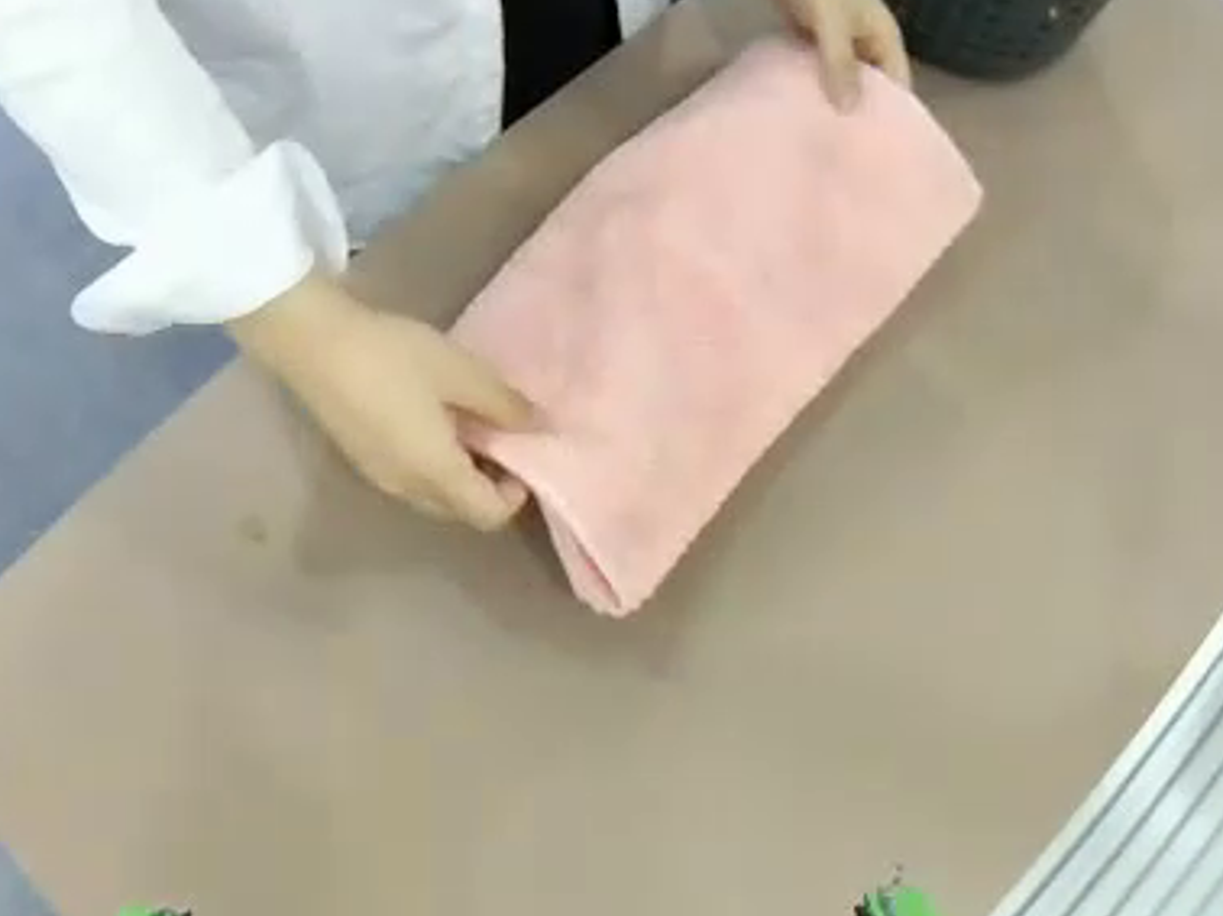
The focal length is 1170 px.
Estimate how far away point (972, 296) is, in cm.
76.5
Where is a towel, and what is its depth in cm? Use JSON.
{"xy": [726, 305], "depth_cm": 68.0}
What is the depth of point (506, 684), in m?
0.71
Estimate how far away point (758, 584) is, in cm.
71.9
